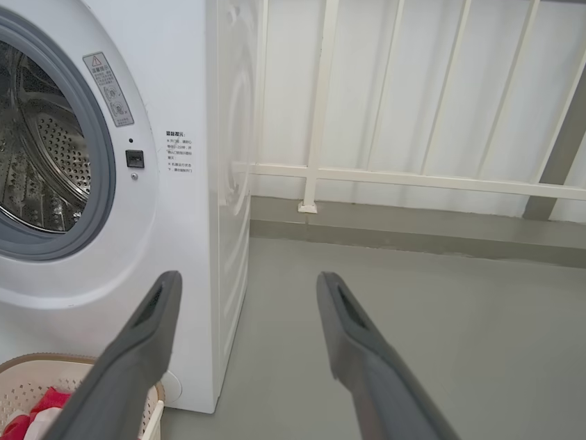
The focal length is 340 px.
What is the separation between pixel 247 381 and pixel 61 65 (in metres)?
0.59

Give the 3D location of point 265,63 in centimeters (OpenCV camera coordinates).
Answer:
(-9.1, -49.6, 108.4)

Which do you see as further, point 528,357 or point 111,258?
point 528,357

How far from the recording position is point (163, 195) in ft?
1.25

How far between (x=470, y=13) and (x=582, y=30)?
352 mm

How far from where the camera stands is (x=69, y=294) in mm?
467

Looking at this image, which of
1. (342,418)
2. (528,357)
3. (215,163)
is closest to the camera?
(215,163)

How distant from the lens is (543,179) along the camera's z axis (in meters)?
1.34

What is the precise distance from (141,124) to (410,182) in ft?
3.40

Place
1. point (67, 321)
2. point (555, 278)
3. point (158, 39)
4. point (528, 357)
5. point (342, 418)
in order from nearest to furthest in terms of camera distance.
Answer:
point (158, 39) → point (67, 321) → point (342, 418) → point (528, 357) → point (555, 278)

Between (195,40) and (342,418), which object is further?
(342,418)

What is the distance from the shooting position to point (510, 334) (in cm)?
87.1

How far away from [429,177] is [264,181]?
56.3 cm

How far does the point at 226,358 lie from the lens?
2.015ft

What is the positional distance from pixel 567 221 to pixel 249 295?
122.3 centimetres

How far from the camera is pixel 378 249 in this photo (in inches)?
47.94

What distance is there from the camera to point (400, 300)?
3.140ft

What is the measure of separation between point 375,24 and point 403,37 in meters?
0.10

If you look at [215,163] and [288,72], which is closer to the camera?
[215,163]

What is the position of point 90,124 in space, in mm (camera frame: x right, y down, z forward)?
(-234, -112, 362)

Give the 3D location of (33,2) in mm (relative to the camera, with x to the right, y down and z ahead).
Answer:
(-268, -228, 309)

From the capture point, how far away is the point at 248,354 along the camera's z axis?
0.70 m

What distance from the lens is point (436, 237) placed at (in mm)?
1214
